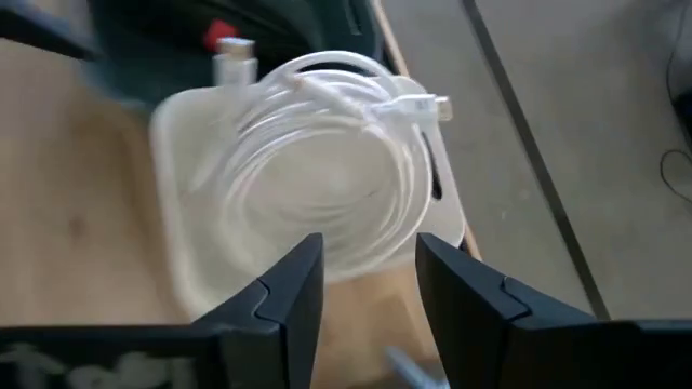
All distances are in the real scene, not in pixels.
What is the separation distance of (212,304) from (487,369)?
0.17 m

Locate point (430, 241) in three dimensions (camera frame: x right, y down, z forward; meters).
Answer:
(0.024, 0.013, 0.098)

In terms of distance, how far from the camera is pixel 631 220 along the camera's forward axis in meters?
1.64

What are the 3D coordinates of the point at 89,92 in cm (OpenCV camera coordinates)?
(-19.9, -7.9, 27.0)

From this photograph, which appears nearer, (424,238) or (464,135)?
(424,238)

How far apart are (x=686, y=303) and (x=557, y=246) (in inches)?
30.72

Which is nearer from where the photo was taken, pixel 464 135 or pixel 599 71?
pixel 464 135

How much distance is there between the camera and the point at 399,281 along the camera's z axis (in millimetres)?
314

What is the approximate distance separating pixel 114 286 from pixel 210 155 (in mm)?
128

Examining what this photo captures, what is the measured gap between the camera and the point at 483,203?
1402 millimetres

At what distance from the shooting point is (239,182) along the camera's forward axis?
0.683ft

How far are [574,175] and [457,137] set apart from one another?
0.63m

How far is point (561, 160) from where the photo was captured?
1.58 meters

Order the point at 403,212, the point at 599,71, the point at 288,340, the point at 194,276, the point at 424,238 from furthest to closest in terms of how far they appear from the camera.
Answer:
the point at 599,71, the point at 403,212, the point at 194,276, the point at 424,238, the point at 288,340

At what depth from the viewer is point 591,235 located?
154.9cm

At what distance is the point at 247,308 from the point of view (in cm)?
6.2

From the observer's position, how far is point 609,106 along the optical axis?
69.31 inches

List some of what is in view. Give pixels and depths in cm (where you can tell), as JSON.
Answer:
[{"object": "white bin", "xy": [186, 269], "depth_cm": 19.6}, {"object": "coiled white cable", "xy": [323, 141]}]
